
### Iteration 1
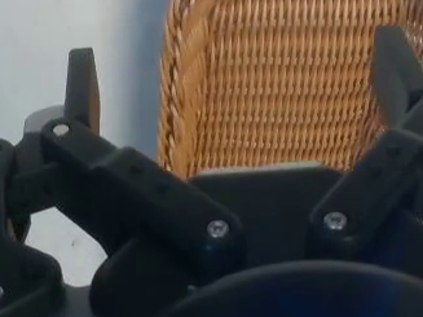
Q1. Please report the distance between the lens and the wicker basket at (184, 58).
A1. 485 mm


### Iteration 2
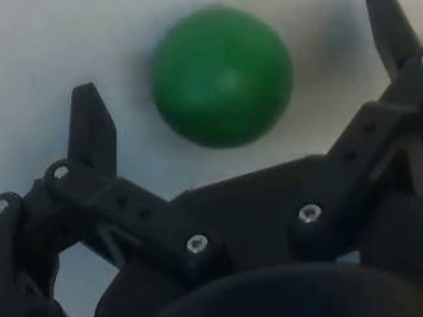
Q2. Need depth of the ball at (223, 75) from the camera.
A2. 226 mm

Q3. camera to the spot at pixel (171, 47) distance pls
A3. 235 mm

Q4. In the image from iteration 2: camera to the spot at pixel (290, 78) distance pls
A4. 240 mm

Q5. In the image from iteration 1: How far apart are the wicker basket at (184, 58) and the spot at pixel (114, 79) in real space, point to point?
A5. 78 mm

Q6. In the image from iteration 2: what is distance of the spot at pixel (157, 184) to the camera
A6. 293 mm

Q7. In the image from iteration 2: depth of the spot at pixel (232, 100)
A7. 228 mm

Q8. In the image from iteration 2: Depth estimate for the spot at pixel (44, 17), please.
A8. 255 mm

